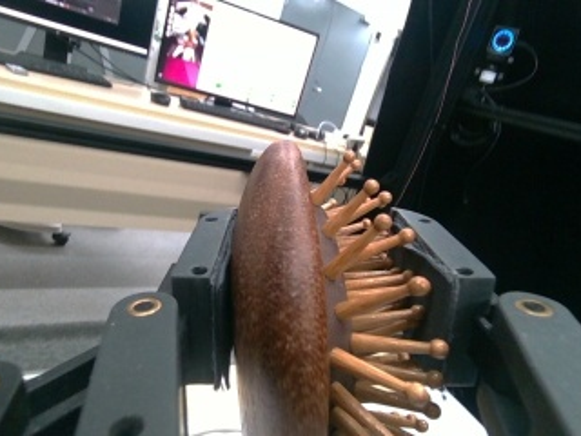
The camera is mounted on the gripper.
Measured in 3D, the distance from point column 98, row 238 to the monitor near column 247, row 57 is 1.06 m.
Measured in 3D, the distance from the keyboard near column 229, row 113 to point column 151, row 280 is 0.76 m.
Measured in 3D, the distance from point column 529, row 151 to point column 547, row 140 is 0.06 m.
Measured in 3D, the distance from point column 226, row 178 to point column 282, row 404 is 1.36 m.
